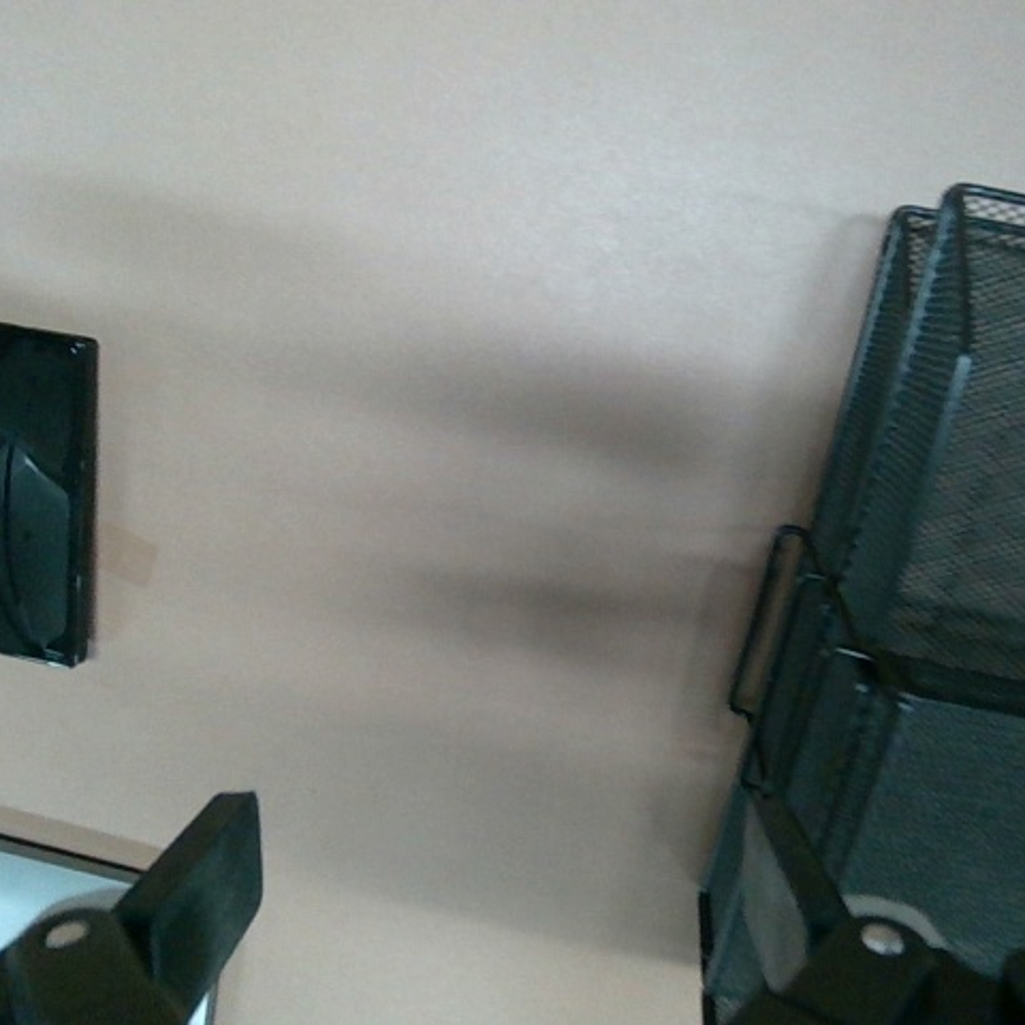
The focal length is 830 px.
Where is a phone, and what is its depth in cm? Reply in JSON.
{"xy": [16, 389], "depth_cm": 36.5}
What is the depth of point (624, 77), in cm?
31.9
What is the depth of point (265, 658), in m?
0.397
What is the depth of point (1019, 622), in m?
0.359
